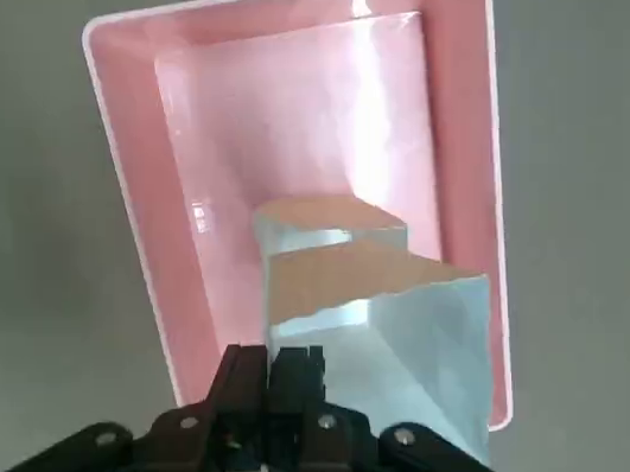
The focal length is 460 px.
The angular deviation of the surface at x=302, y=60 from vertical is 90 deg.
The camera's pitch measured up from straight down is 16 deg.
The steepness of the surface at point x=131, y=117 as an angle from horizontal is 87 deg.
